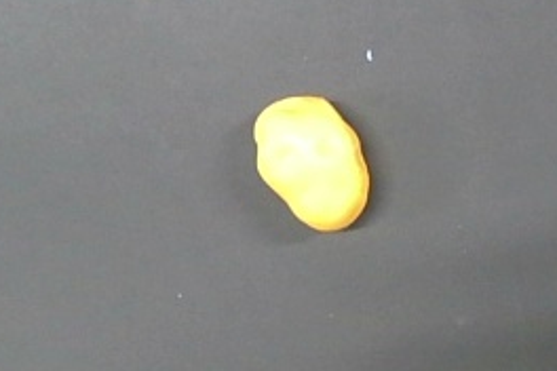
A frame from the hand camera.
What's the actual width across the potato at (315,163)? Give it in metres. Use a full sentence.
From the image, the width of the potato at (315,163) is estimated at 0.065 m.
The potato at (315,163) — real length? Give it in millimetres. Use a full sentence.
The length of the potato at (315,163) is about 95 mm.
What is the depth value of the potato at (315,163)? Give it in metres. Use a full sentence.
From the lens, the potato at (315,163) is about 0.518 m away.
